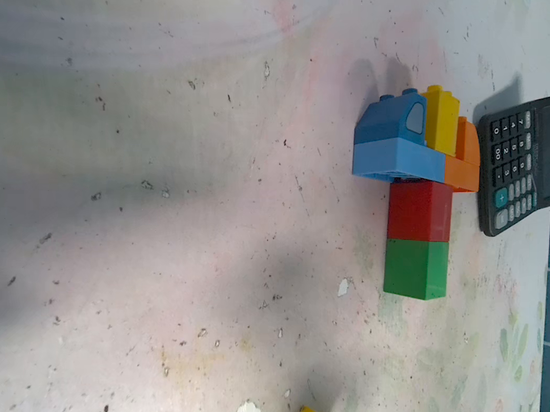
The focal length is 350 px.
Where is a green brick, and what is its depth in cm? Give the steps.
Pixel: (415, 260)
Edge pixels: (414, 297), (417, 241)
Apparent size = √((417 − 414)² + (297 − 241)²) = 56 px
True size ≈ 3.7 cm
Distance from the camera = focal length × true size ÷ apparent size = 350 × 3.7 ÷ 56 = 23.1 cm
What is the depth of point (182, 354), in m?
0.163
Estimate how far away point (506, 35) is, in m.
0.397
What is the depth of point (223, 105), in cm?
17.0
